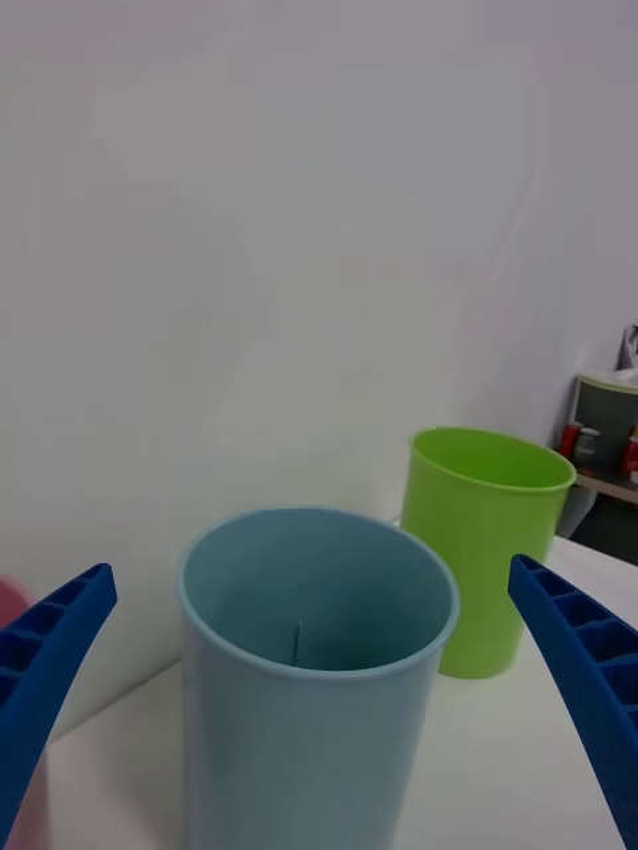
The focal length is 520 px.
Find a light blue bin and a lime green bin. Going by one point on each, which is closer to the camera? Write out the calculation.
Light blue bin: at (313, 716), depth ~ 24.4 cm
Lime green bin: at (485, 531), depth ~ 47.6 cm
Comparison: 24.4 < 47.6
Closer to the camera: light blue bin
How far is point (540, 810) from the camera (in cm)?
41.1
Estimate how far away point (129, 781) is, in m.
0.41
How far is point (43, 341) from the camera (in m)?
0.33
